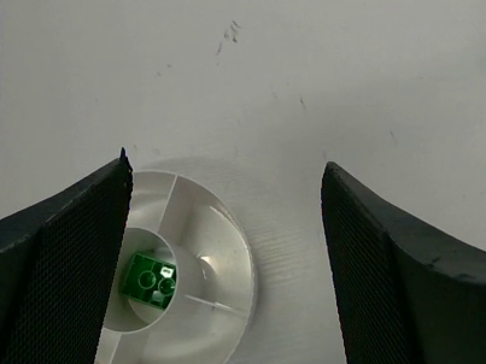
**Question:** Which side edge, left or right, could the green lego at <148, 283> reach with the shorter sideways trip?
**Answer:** Left

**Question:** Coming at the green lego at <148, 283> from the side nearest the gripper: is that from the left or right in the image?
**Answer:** Right

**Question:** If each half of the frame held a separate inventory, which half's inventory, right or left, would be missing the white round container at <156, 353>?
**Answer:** Right

